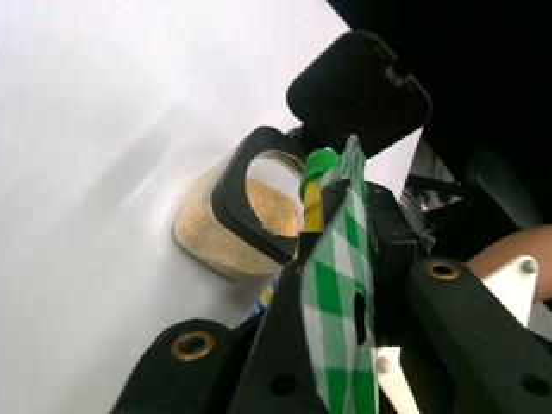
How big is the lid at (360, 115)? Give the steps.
Physical size: about 7.1 cm
Endpoints: (314, 62), (388, 146)
Size in pixels = sqrt((388 - 314)^2 + (146 - 62)^2) = 112 px
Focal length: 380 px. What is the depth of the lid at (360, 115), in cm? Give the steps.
Depth = focal length * physical size / size in pixels = 380 * 7.1 / 112 = 24.1 cm
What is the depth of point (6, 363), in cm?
19.0
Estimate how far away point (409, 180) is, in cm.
149.8
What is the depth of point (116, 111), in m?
0.26
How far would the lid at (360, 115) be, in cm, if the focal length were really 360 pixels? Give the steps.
Depth = focal length * physical size / size in pixels = 360 * 7.1 / 112 = 22.8 cm
